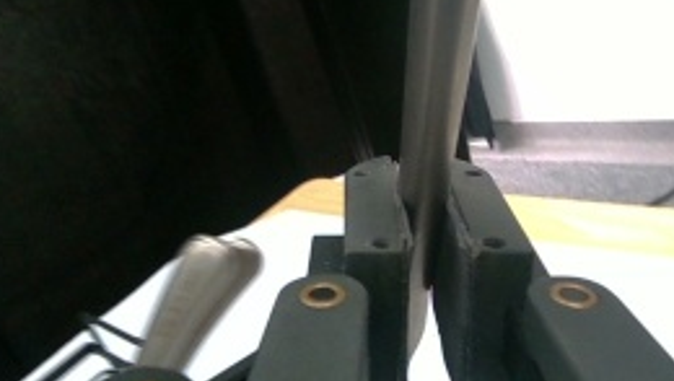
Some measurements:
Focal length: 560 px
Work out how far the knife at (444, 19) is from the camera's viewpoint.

2.9 in

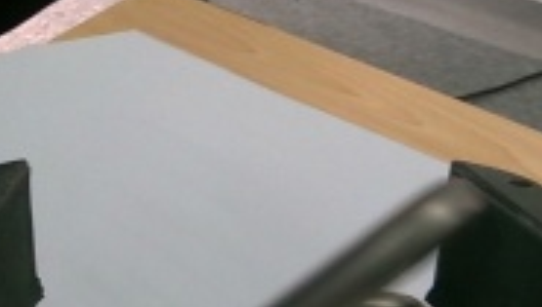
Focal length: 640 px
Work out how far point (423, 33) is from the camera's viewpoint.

69.4 in

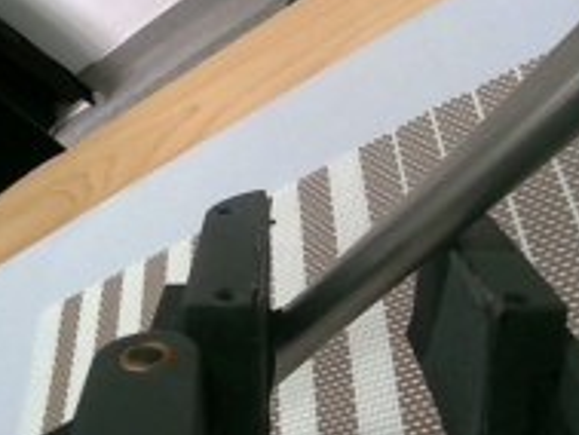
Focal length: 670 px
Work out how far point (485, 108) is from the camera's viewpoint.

7.1 in

